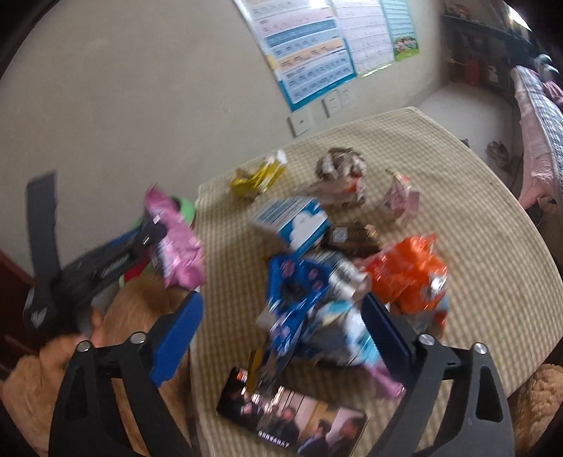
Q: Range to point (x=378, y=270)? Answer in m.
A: About 0.211 m.
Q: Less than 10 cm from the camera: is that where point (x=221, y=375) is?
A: no
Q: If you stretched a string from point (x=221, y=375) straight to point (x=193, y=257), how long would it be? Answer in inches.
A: About 6.0 in apart.
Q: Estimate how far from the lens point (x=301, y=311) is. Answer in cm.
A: 15.4 cm or so.
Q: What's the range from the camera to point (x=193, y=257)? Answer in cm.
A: Roughly 24.6 cm.
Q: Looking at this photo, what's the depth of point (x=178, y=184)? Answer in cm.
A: Looks like 57.3 cm.
